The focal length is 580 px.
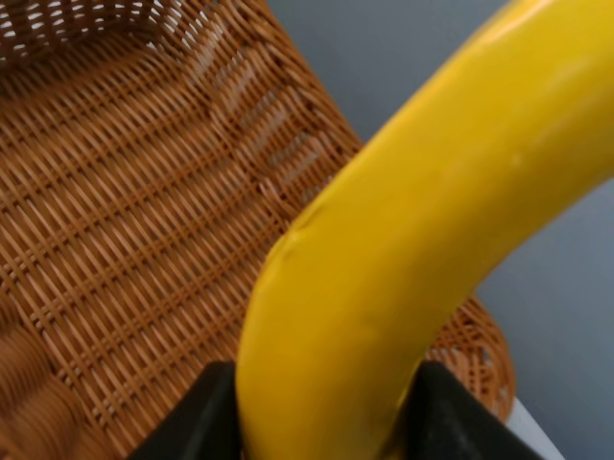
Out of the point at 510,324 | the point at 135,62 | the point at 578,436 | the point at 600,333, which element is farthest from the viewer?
the point at 510,324

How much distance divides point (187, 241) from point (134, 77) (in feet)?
0.303

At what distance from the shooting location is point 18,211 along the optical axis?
0.270 m

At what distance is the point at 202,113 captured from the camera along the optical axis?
1.046ft

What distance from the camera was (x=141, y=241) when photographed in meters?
0.289

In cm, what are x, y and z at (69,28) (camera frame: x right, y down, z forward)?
(-11.9, -10.1, 29.4)

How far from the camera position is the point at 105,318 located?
0.899 ft

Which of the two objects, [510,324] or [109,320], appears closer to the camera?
[109,320]

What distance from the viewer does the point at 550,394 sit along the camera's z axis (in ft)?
1.622

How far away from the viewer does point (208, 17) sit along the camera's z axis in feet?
1.026

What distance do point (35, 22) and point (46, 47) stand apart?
0.51 inches

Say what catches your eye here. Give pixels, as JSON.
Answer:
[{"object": "banana", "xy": [403, 230]}]

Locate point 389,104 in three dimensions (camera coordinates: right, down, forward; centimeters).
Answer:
(6.1, -9.6, 44.5)

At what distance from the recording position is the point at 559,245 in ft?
1.353

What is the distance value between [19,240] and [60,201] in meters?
0.025

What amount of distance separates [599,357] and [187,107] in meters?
0.348

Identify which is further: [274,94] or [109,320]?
[274,94]

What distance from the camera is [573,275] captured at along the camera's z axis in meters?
0.418
